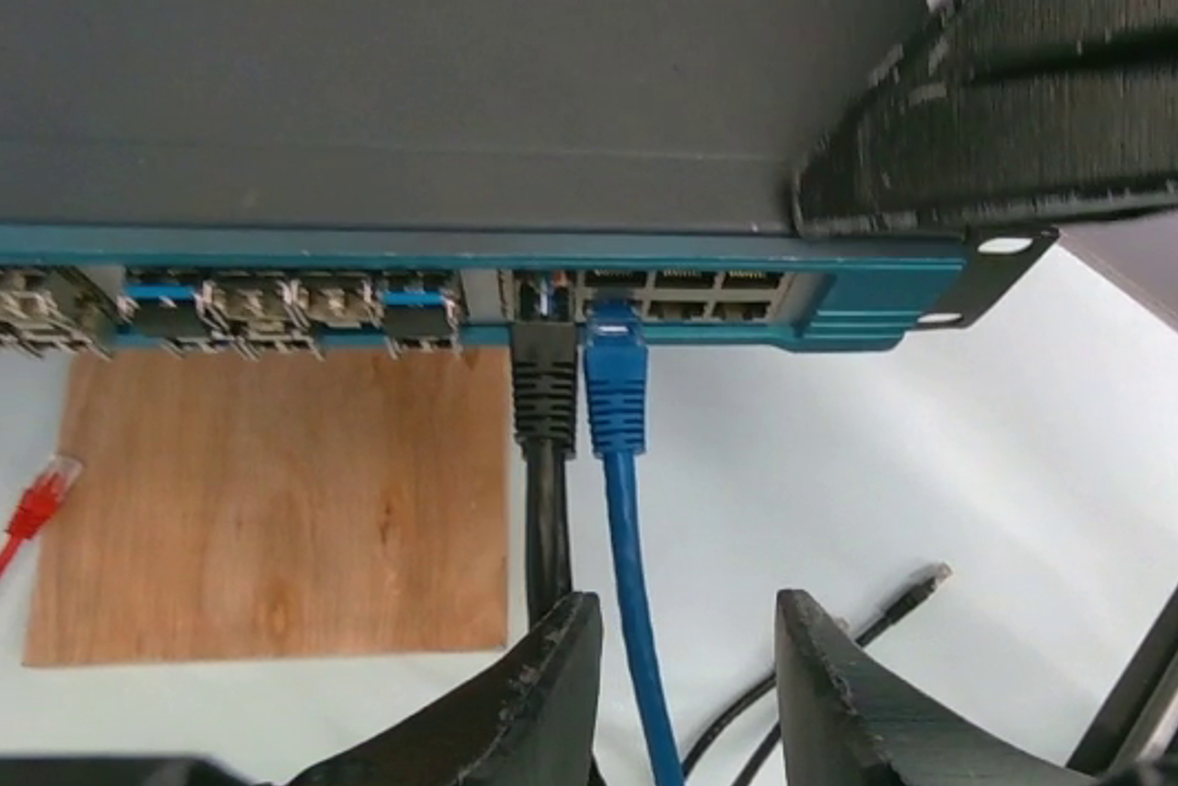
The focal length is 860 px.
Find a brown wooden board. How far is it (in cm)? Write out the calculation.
Location: (279, 504)
Edges: (61, 510), (503, 507)
Apparent size = √((503 − 61)² + (510 − 507)²) = 442 px
True size ≈ 21.3 cm
Depth = focal length × true size / apparent size = 860 × 21.3 / 442 = 41.4 cm
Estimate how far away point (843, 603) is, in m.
0.457
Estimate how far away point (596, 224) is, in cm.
15.8
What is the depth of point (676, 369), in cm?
48.3
